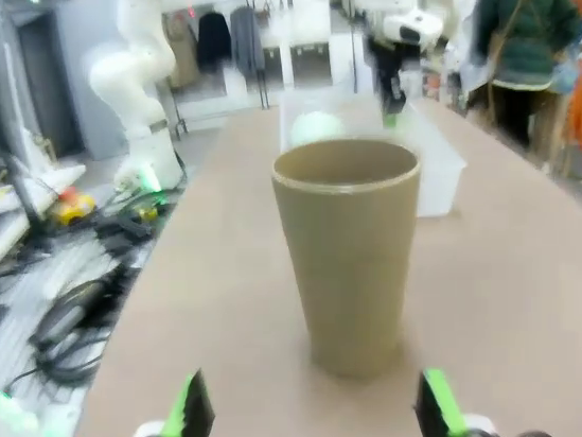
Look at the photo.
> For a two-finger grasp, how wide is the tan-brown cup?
~0.071 meters
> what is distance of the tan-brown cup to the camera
~0.182 meters
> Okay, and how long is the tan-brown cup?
~0.170 meters
